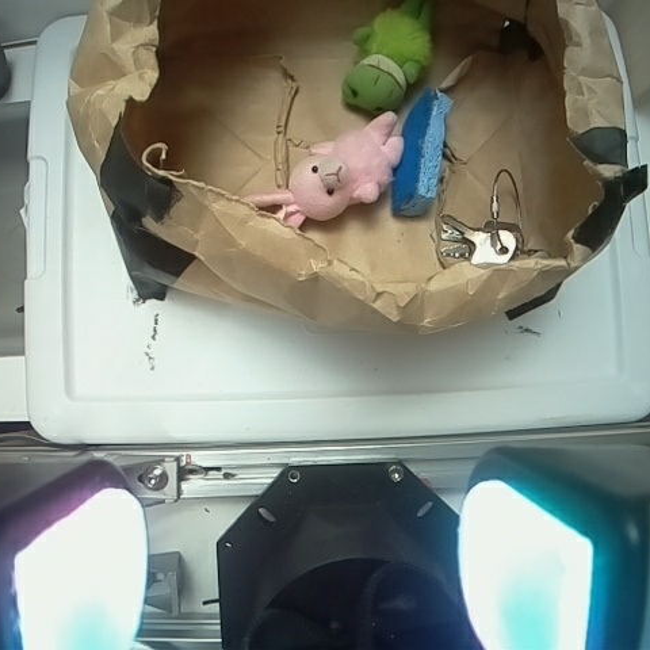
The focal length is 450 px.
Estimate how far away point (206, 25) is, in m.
0.29
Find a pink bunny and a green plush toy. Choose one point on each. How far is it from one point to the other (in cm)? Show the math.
Pink bunny: pixel (347, 172), depth: about 26.2 cm
Green plush toy: pixel (394, 44), depth: about 27.2 cm
Difference in the image plane: about 9.3 cm
Depth difference = 27.2 - 26.2 = 1.0 cm
Distance = sqrt(difference in the image plane^2 + depth difference^2) = sqrt(9.3^2 + 1.0^2) = 9.4 cm
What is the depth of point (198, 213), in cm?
18.0
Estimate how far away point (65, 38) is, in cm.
31.3
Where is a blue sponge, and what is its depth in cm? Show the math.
Location: (416, 179)
Opposite edges: (410, 215), (431, 88)
Size in pixels = sqrt((431 - 410)^2 + (215 - 88)^2) = 129 px
Actual size: about 7.9 cm
Depth = focal length * actual size / size in pixels = 450 * 7.9 / 129 = 27.6 cm
